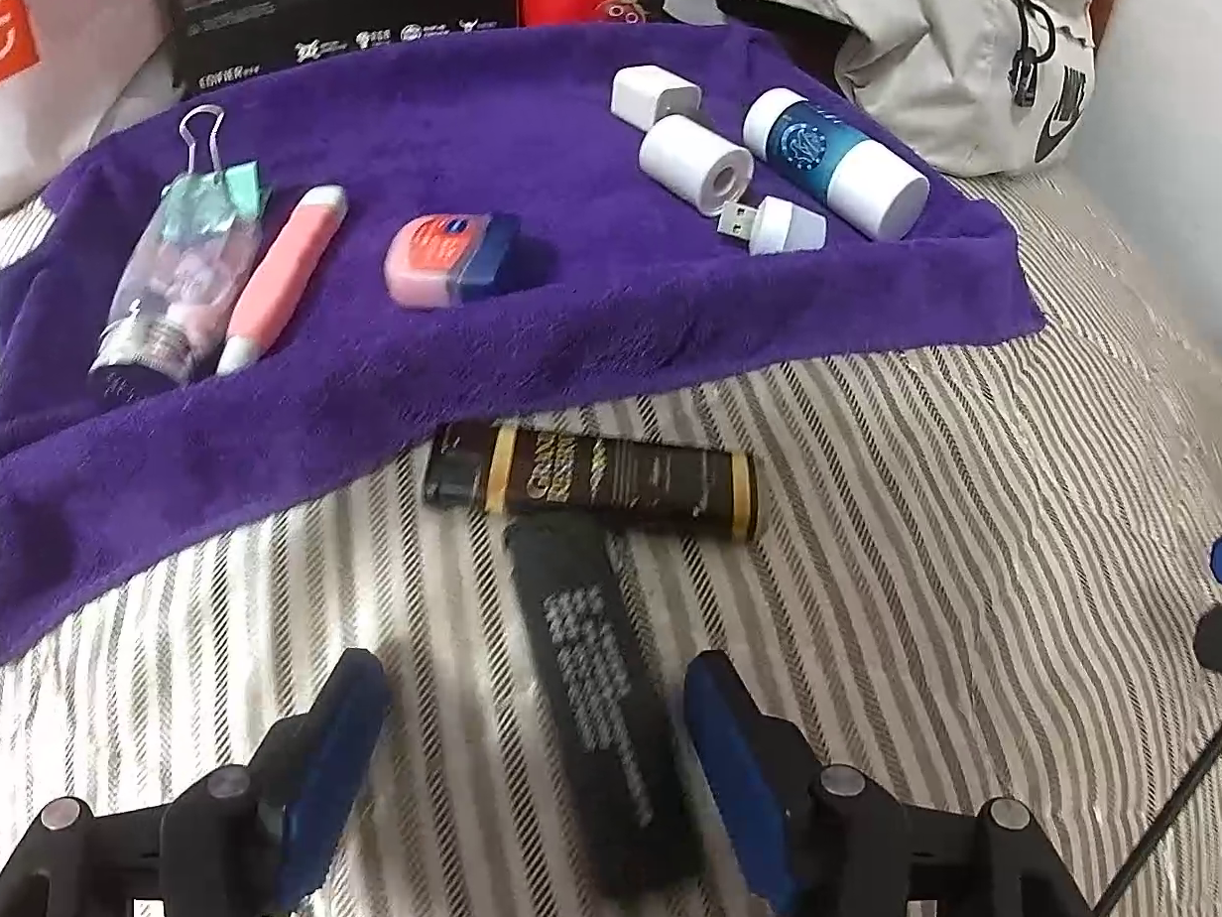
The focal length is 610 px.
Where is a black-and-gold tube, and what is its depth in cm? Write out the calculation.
Pixel: (605, 482)
Edge pixels: (428, 461), (757, 497)
Apparent size = sqrt((757 - 428)**2 + (497 - 461)**2) = 331 px
Real size ~ 7.7 cm
Depth = focal length * real size / apparent size = 610 * 7.7 / 331 = 14.2 cm
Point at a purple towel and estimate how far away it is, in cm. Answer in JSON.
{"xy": [506, 314], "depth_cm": 12.5}
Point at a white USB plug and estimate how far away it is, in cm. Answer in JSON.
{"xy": [774, 221], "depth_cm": 16.7}
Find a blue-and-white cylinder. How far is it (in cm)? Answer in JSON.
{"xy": [833, 160], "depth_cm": 18.3}
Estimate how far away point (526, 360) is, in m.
0.134
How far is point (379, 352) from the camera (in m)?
0.121
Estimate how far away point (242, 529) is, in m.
0.139
